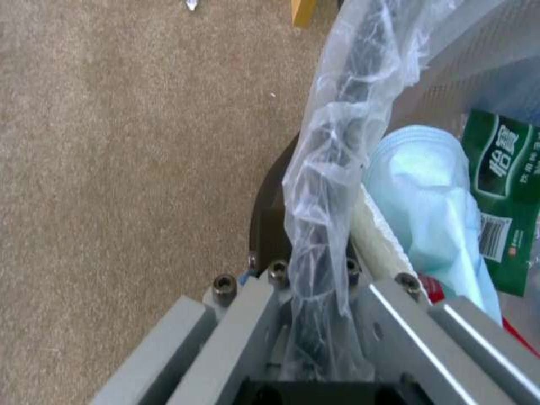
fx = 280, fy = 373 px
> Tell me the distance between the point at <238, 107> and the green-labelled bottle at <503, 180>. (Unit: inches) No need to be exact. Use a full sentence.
The green-labelled bottle at <503, 180> lies at a distance from the point at <238, 107> of about 12 in.
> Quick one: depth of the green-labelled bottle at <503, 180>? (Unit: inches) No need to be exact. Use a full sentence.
From where the picture was taken, the green-labelled bottle at <503, 180> is about 7 in away.
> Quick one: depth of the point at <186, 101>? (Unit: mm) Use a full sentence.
The point at <186, 101> has a depth from the camera of 390 mm.
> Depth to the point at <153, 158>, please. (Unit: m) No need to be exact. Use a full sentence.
The camera sees the point at <153, 158> at a depth of 0.36 m.
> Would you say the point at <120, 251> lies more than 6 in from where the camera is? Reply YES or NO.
YES
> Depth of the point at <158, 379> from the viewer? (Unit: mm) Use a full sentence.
In this image, the depth of the point at <158, 379> is roughly 63 mm.
